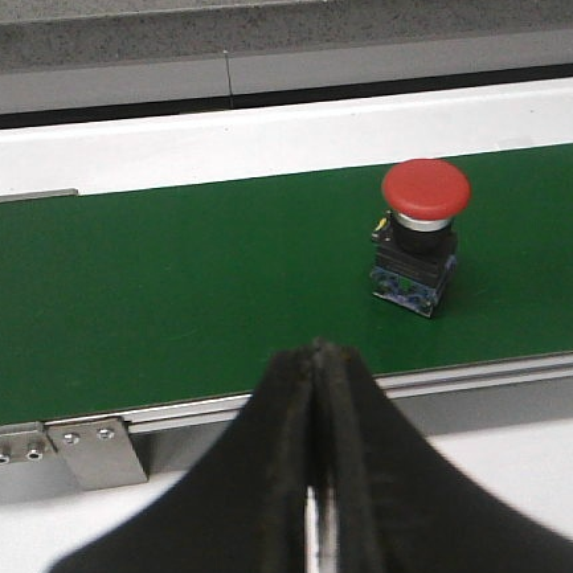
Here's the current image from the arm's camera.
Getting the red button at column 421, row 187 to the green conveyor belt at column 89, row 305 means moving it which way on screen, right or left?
left
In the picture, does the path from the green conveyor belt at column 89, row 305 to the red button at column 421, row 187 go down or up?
up
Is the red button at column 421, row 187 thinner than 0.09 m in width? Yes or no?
yes
